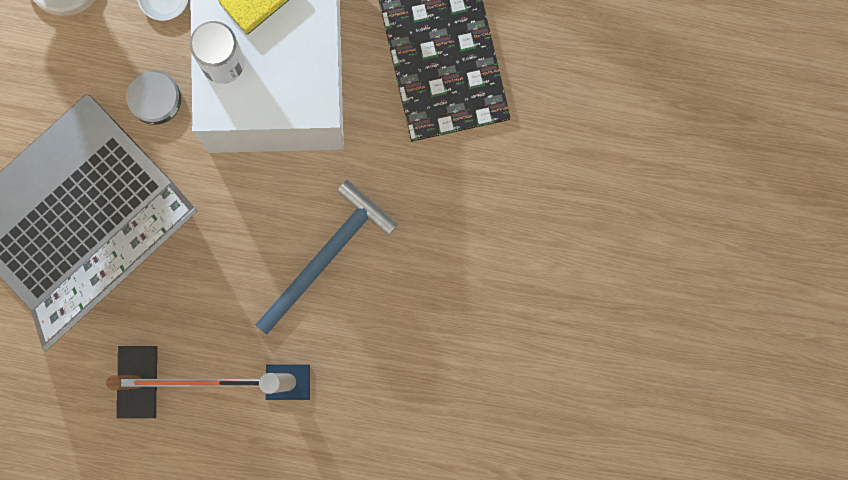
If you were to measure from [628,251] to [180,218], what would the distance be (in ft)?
2.382

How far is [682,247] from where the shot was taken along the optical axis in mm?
2276

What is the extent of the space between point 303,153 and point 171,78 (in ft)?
0.800

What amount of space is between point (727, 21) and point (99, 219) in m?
1.083

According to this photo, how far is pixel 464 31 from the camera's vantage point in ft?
7.492

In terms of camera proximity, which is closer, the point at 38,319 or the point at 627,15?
the point at 38,319

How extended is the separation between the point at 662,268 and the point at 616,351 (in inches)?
6.13

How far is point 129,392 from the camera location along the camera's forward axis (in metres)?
2.213

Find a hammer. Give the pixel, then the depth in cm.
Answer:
(329, 251), 223.3 cm

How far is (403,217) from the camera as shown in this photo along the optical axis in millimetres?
2268

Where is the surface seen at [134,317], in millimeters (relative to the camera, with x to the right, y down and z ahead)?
(-466, 125, 2239)

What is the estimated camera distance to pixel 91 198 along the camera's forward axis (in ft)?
7.359

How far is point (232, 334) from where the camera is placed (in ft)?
7.353

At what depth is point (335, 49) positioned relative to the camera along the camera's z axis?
2.085 meters

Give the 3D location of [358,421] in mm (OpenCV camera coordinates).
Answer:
(-105, 292, 2233)

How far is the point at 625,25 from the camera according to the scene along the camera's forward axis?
2.309m
